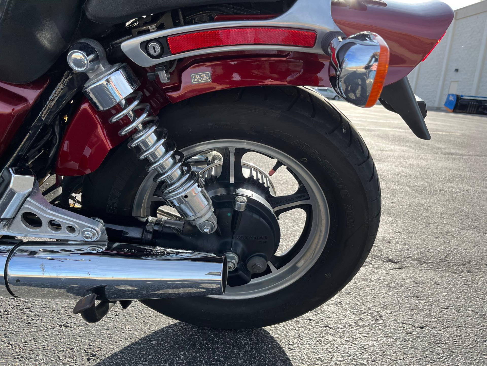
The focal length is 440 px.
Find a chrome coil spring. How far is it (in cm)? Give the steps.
Position in the image: (155, 147)
Opposite edges: (124, 99), (184, 190)
Size in pixels = sqrt((184 - 124)^2 + (190 - 99)^2) = 109 px
Physical size: about 21.5 cm
Depth = focal length * physical size / size in pixels = 440 * 21.5 / 109 = 86.8 cm
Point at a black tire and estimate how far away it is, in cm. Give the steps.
Position in the image: (280, 133)
Opposite edges: (114, 150), (377, 223)
Size in pixels = sqrt((377 - 114)^2 + (223 - 150)^2) = 273 px
Physical size: about 58.7 cm
Depth = focal length * physical size / size in pixels = 440 * 58.7 / 273 = 94.6 cm
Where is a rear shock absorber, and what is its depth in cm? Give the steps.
Position in the image: (145, 134)
Opposite edges: (78, 41), (213, 230)
Size in pixels = sqrt((213 - 78)^2 + (230 - 41)^2) = 232 px
Physical size: about 45.3 cm
Depth = focal length * physical size / size in pixels = 440 * 45.3 / 232 = 85.9 cm
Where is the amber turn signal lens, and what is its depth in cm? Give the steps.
Position in the image: (379, 72)
Opposite edges: (371, 106), (383, 39)
Size in pixels = sqrt((383 - 371)^2 + (106 - 39)^2) = 68 px
Physical size: about 10.8 cm
Depth = focal length * physical size / size in pixels = 440 * 10.8 / 68 = 69.9 cm
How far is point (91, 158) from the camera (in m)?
0.900
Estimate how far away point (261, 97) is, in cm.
91.6
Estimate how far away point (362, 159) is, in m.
0.938
